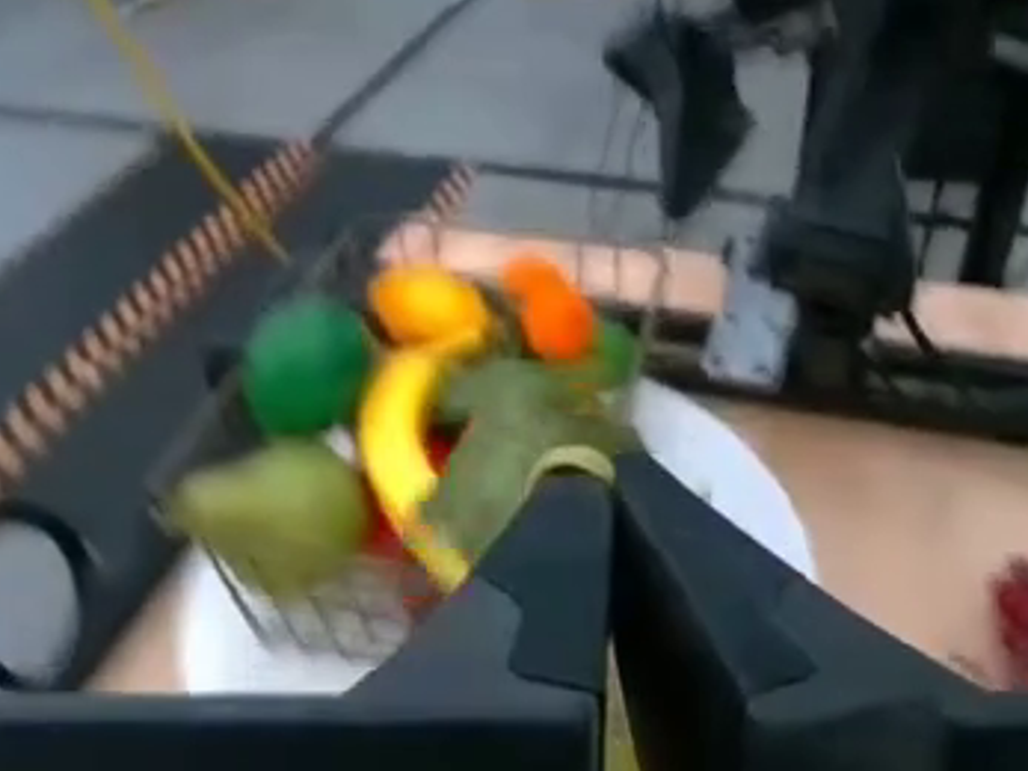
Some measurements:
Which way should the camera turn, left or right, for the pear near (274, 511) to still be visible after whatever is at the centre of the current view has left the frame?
left
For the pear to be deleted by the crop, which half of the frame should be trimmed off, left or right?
left
